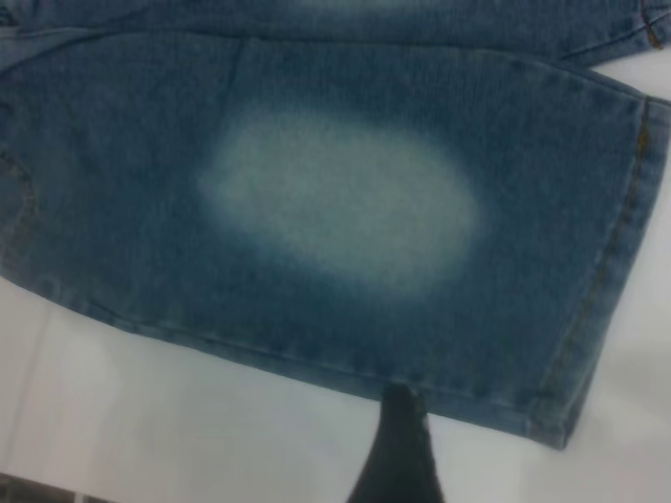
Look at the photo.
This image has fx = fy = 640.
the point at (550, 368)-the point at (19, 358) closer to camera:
the point at (550, 368)
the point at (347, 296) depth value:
39 cm
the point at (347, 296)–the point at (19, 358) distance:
25 cm
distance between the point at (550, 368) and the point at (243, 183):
22 cm
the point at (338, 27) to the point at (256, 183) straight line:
12 cm
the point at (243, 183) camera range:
42 cm
